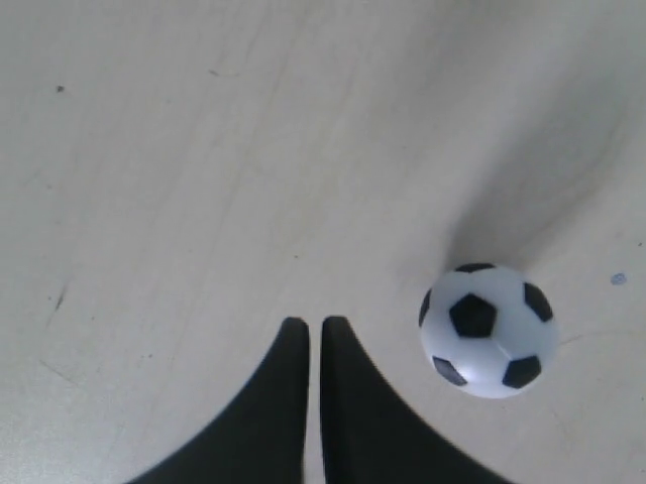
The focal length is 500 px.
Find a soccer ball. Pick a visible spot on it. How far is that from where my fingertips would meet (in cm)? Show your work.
Where the fingertips would meet: at (319, 353), depth: about 12.0 cm
Soccer ball: at (490, 335), depth: about 12.1 cm
Ahead = object depth - fingertip depth = 12.1 - 12.0 = 0.1 cm
Right of the fingertips: about 4.1 cm
Down from the fingertips: about -0.4 cm
Total distance = sqrt(ahead^2 + right^2 + down^2) = sqrt(0.1^2 + 4.1^2 + (-0.4)^2) = 4.1 cm
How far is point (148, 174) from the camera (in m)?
0.128
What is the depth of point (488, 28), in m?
0.124
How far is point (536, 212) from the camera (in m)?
0.145
